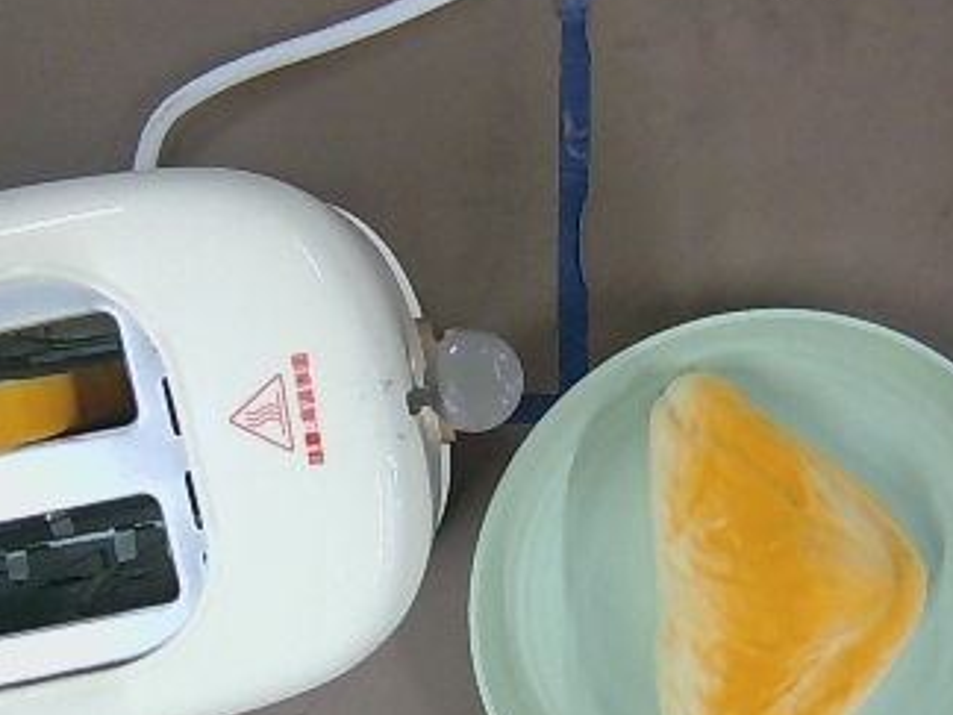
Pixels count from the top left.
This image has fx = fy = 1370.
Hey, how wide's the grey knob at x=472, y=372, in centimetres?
~2 cm
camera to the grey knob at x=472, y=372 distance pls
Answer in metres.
~0.32 m
